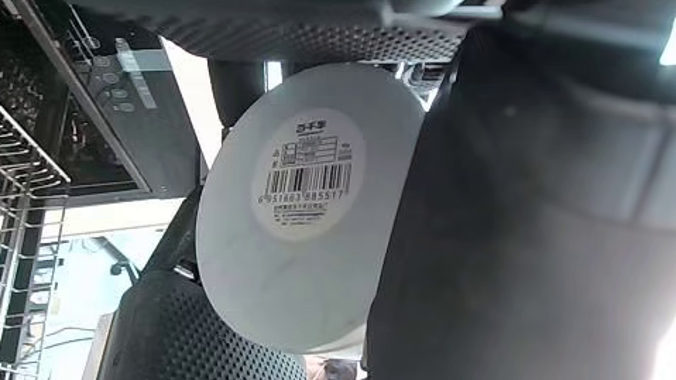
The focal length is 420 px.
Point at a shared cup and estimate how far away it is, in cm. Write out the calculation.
Location: (290, 269)
Endpoints: (260, 344), (338, 63)
Span in pixels = √((338 − 260)² + (344 − 63)²) = 292 px
Actual span ≈ 5.9 cm
Depth = focal length × actual span / span in pixels = 420 × 5.9 / 292 = 8.5 cm
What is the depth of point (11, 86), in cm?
50.1
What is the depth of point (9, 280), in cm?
58.1
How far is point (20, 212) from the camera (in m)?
0.633
